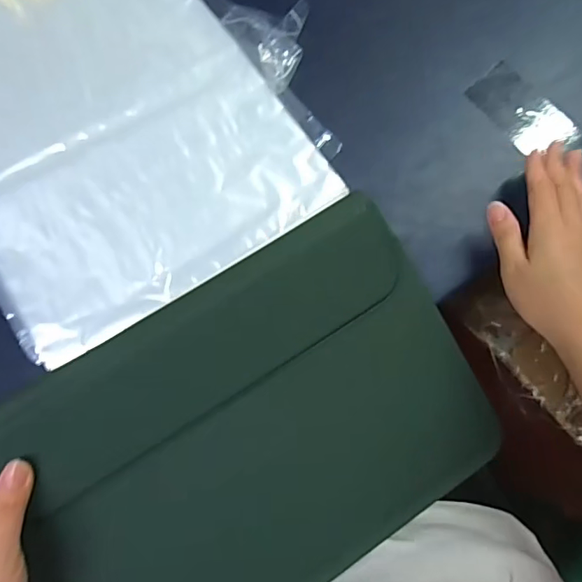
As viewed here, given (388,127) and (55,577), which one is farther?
(388,127)

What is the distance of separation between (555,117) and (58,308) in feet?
1.505

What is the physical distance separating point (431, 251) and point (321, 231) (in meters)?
0.114

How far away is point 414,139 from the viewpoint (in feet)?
1.439

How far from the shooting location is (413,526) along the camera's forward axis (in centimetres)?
40.6

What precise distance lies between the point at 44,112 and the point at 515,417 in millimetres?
691

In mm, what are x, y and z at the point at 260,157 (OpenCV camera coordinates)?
(-27, -118, 422)

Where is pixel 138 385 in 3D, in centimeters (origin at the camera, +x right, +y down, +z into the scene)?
(-10.9, 6.6, 34.7)

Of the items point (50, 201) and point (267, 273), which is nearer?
point (267, 273)

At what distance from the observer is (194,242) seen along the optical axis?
1.319 ft

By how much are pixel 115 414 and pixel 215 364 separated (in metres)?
0.076

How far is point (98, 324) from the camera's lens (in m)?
0.383

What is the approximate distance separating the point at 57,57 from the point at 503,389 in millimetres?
672

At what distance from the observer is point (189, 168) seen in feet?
1.369

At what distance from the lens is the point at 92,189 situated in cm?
40.9

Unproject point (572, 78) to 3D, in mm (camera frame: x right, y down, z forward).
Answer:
(267, -203, 456)

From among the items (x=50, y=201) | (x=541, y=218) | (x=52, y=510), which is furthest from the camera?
(x=50, y=201)

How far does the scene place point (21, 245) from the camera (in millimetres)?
398

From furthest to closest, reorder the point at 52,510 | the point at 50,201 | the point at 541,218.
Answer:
1. the point at 50,201
2. the point at 541,218
3. the point at 52,510

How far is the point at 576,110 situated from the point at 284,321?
338 millimetres

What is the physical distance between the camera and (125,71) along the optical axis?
0.450 metres

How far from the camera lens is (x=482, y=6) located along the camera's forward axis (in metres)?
0.502
